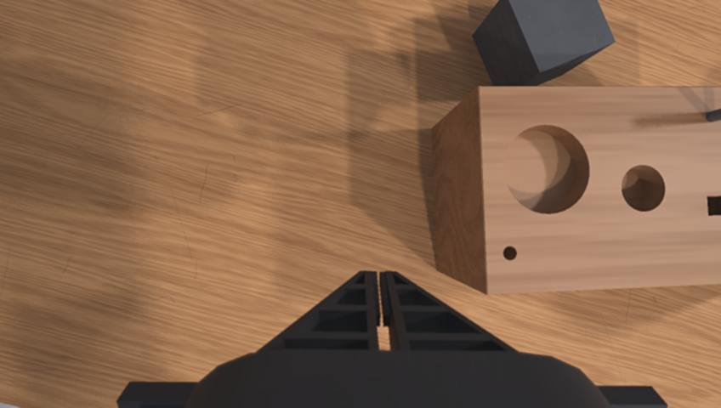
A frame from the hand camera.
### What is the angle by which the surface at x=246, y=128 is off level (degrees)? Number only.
0

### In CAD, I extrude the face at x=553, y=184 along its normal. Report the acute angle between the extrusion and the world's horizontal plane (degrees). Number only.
90

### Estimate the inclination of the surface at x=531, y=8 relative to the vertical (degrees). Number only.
90

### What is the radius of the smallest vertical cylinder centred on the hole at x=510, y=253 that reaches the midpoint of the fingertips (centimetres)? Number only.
6.2

